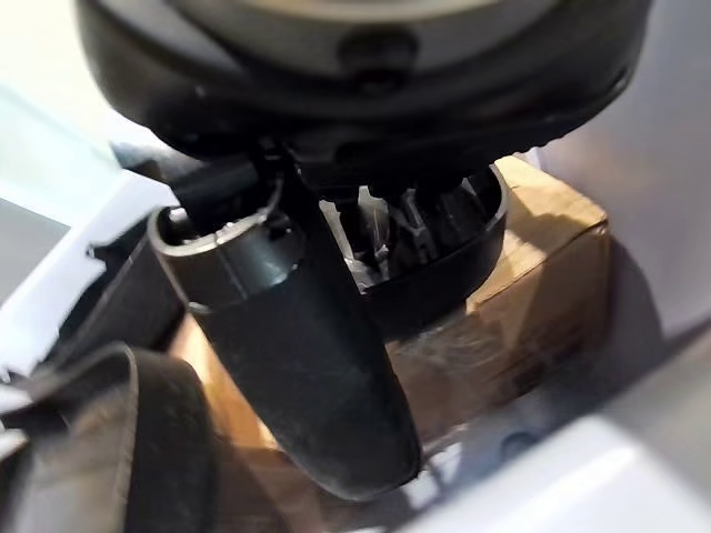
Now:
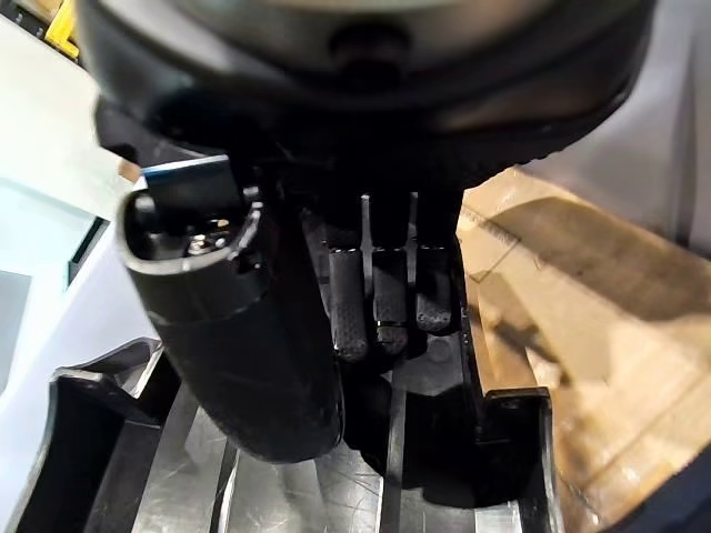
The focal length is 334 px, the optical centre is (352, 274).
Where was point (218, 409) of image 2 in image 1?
on the gripper
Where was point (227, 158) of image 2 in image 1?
moved
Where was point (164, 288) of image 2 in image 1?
on the gripper
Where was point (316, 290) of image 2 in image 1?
on the gripper
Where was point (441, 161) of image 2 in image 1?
on the gripper
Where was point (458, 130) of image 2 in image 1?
on the gripper
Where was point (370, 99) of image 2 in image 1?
on the gripper
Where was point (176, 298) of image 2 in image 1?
on the gripper
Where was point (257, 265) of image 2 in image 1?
on the gripper
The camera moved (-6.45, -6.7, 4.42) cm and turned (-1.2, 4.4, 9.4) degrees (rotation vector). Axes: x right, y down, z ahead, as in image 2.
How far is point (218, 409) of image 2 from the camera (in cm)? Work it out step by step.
In image 1: it moves with the camera, so can't triangulate
Estimated depth ~ 6.9 cm
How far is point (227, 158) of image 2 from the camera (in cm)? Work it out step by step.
In image 1: it moved, so can't triangulate
Estimated depth ~ 5.5 cm
